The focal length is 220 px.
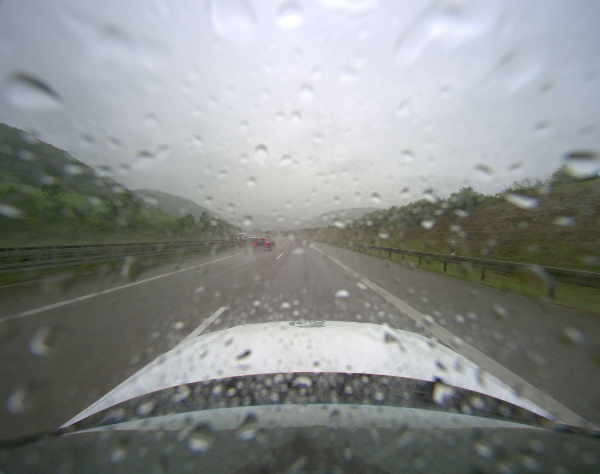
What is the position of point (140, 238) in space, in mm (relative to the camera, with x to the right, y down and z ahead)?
(-33761, 613, 46277)

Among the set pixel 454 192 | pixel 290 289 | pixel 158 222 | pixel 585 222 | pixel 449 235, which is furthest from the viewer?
pixel 158 222

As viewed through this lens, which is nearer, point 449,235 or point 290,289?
point 290,289

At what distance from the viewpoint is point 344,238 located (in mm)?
51779

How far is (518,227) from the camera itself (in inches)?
506

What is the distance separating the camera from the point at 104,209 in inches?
1724

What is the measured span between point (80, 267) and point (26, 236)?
2907 centimetres

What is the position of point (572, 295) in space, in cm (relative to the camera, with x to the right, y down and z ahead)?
(689, 153, 578)

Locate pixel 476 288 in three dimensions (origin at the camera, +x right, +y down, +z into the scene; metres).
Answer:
(4.84, 1.46, 6.31)

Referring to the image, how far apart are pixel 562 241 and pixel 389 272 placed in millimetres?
7513

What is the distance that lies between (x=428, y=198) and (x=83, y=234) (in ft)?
162

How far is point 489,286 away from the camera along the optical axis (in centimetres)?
666

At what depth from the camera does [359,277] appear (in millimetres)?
8126

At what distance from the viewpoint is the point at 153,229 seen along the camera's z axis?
5306cm

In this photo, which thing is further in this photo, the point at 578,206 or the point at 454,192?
the point at 454,192

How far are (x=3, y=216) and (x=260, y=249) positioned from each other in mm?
31033

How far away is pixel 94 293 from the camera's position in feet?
20.9

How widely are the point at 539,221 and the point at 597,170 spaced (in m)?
11.4

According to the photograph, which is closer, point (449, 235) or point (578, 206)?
point (578, 206)

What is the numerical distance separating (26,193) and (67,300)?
40.2 meters

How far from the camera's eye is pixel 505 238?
12321mm

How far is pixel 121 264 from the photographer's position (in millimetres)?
12342

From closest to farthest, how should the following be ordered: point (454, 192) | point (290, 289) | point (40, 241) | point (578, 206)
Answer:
point (290, 289) < point (578, 206) < point (454, 192) < point (40, 241)
